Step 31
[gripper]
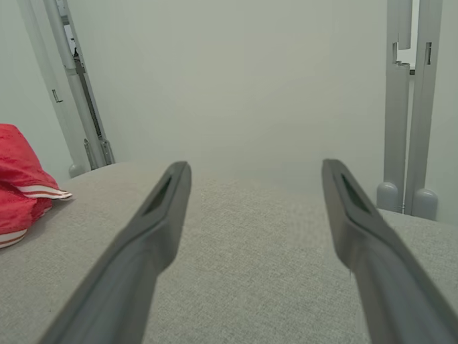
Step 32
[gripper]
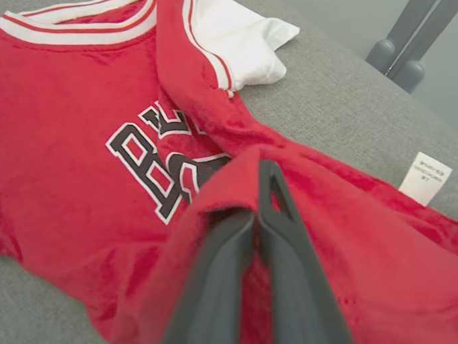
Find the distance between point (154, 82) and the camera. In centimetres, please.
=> 25.0 centimeters
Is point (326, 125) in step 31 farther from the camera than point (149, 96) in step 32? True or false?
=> True
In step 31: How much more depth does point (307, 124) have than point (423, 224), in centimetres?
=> 35.2 centimeters
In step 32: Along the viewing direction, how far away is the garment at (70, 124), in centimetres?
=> 21.9 centimeters
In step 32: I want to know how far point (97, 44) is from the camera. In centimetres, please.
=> 25.7 centimeters
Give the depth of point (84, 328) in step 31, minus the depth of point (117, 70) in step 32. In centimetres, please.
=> -18.7 centimeters
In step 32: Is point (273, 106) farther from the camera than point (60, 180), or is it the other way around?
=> Point (273, 106)
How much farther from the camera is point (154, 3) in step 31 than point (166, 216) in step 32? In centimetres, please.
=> 61.7 centimeters
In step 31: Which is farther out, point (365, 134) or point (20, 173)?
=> Point (365, 134)
